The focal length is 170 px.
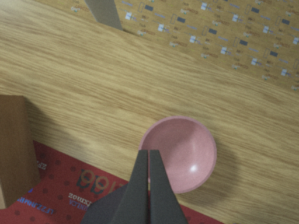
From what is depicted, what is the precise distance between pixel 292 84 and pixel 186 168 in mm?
988

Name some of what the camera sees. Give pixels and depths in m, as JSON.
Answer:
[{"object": "bowl", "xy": [182, 151], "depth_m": 0.209}]

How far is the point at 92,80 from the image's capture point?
204 mm

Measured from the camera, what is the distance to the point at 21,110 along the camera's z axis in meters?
0.194

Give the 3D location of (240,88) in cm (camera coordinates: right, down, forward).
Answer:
(11.5, -3.0, 21.0)

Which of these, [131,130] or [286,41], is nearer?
[131,130]

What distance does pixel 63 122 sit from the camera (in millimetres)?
206

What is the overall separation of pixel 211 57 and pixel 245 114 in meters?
0.720

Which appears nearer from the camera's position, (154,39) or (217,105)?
(217,105)

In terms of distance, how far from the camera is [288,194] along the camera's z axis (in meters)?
0.222

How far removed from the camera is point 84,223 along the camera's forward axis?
17.4 centimetres

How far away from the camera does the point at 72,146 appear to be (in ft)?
0.683

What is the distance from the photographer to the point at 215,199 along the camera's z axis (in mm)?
219

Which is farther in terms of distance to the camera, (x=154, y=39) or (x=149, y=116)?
(x=154, y=39)

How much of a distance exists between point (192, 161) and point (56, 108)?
18.0cm

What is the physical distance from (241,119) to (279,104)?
0.175ft

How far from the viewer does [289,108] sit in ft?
0.703

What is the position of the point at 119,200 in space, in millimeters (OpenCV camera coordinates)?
(-33, 96, 182)
